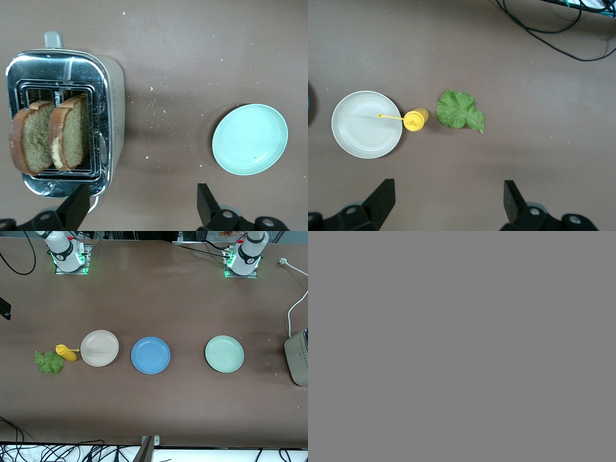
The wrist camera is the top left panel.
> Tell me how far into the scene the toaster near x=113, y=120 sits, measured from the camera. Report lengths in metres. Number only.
0.304
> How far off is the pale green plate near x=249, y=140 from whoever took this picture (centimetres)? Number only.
50.0
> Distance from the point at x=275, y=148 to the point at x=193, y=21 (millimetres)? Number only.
392
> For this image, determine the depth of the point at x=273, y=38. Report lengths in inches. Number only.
17.2
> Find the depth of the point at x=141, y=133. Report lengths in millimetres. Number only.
488
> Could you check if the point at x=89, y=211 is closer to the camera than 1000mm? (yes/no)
Yes
